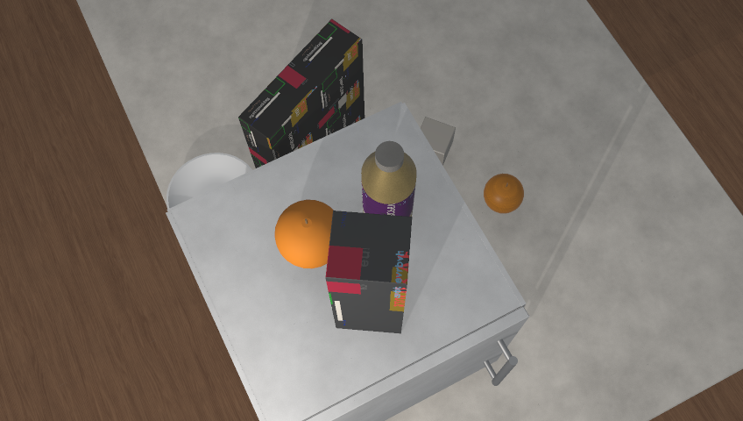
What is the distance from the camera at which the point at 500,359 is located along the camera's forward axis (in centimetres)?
116.9

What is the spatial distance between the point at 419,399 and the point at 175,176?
1.676ft

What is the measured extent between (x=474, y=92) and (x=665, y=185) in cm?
34.3

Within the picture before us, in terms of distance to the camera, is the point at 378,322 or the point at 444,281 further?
the point at 444,281

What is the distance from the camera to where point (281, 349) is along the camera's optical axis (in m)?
0.902

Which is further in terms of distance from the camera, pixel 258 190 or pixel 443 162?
pixel 443 162

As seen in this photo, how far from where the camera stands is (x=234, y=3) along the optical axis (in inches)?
55.24

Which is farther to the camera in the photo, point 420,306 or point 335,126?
point 335,126

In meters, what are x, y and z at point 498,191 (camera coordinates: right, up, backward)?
(0.193, 0.029, -1.208)

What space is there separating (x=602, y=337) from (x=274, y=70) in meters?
0.686

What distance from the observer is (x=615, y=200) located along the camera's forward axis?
126.0cm

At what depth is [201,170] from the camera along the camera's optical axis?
4.167 ft

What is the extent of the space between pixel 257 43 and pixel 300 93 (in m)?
0.414

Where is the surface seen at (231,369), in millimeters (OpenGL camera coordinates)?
(-360, -409, -2039)

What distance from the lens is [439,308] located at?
3.014 ft

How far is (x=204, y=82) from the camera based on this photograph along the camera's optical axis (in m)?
1.344

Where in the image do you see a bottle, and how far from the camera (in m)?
(388,181), 0.836 m

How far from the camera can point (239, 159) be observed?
4.130 ft
